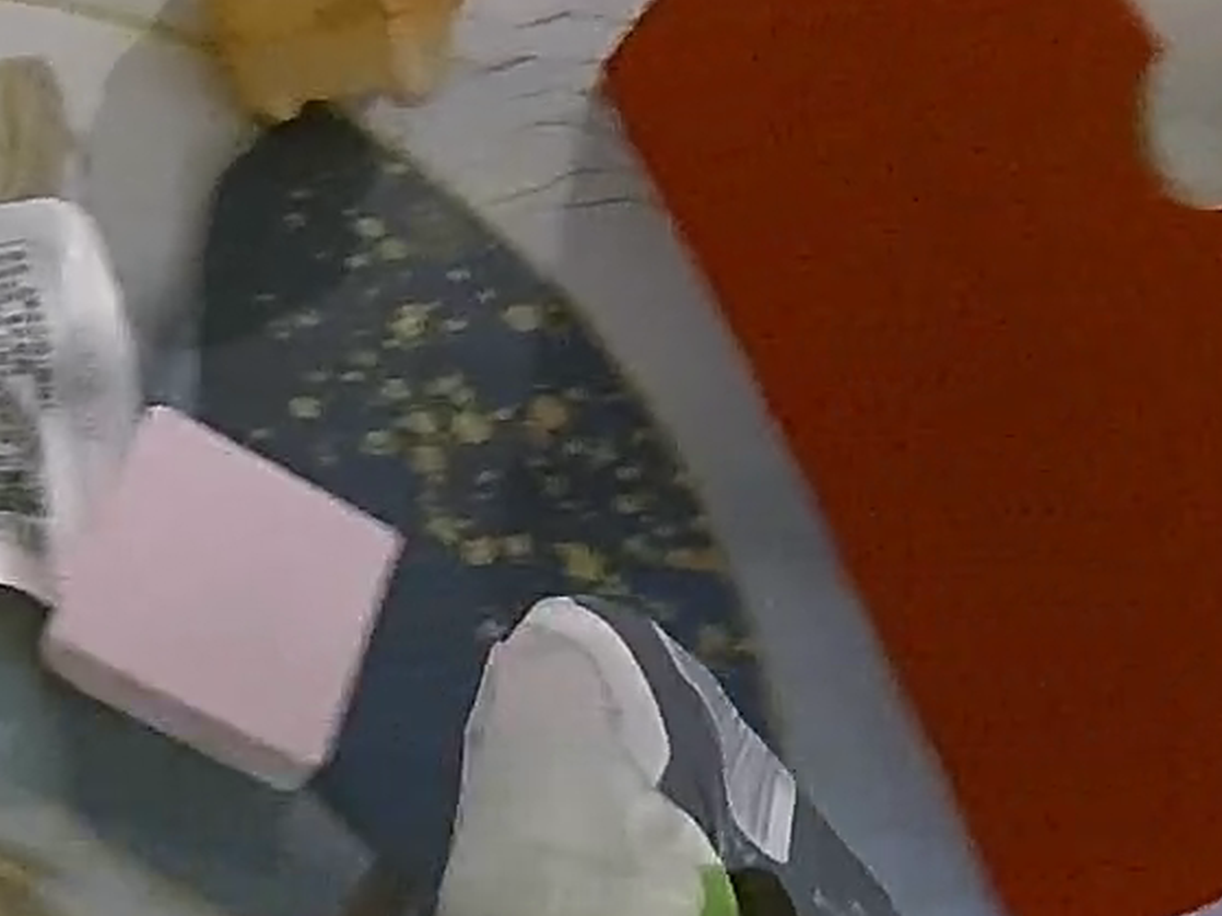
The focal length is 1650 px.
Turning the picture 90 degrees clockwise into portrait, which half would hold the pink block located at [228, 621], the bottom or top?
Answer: top
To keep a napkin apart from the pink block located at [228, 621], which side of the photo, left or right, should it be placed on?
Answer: right
